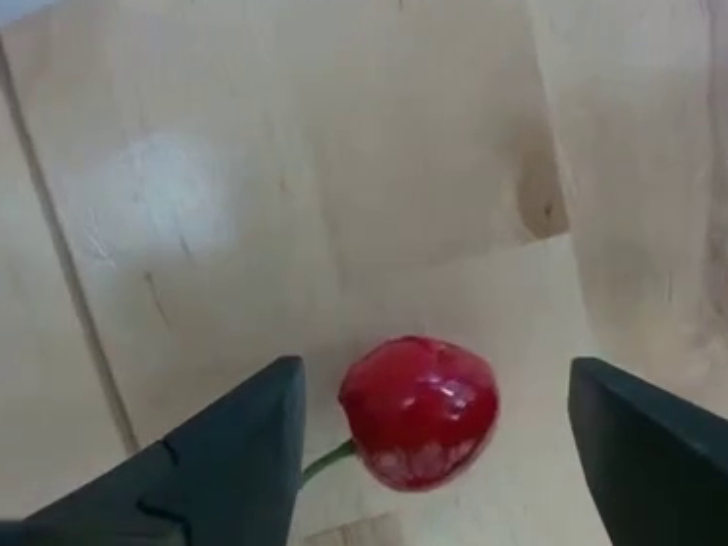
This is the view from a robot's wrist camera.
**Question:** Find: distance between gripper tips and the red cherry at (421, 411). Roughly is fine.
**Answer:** 1 cm.

